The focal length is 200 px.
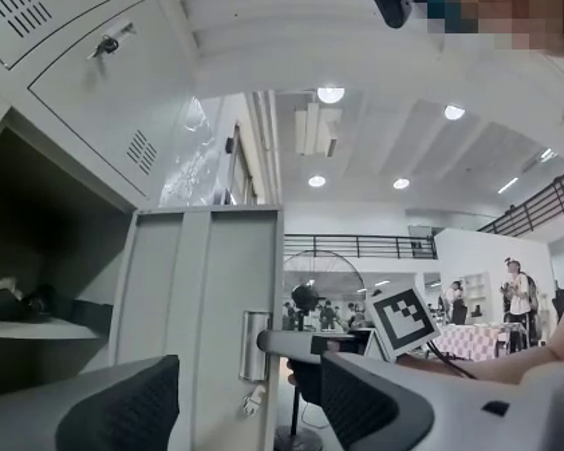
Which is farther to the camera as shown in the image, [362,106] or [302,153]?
[302,153]

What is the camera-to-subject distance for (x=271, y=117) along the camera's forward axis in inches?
163.84

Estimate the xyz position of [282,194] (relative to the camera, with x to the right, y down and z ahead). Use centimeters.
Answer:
(0.8, -105.2, 696.7)

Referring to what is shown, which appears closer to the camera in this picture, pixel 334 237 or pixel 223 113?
pixel 223 113

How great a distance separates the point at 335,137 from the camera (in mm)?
4835

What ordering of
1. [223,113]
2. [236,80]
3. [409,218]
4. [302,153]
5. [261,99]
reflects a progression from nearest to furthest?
[236,80] < [223,113] < [261,99] < [302,153] < [409,218]

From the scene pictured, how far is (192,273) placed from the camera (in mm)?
263

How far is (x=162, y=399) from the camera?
0.051 m

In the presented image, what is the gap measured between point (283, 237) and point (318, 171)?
5988 millimetres

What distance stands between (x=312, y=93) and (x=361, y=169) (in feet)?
8.552

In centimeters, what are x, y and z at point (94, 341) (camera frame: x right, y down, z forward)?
(-33.8, 20.7, 23.6)

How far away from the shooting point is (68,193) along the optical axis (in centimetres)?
23.2

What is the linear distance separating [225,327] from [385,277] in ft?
23.244

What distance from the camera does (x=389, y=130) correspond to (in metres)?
4.506

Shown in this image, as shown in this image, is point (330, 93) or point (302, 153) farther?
point (302, 153)

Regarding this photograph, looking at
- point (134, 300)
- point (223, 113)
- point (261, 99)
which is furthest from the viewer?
point (261, 99)

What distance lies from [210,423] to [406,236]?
7789 millimetres

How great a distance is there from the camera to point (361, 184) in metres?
6.292

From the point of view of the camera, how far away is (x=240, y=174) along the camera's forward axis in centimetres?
468.6

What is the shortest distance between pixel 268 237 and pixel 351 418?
0.818ft

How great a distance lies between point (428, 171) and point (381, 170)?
4.678ft

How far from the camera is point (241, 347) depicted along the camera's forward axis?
0.744ft

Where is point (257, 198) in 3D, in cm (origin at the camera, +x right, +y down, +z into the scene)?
(-75.4, -86.2, 644.9)
